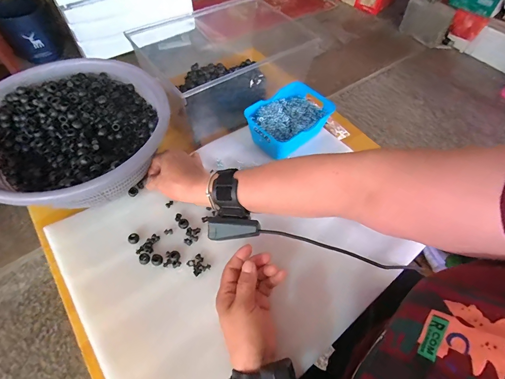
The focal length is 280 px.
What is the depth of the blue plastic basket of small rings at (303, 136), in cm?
51.8
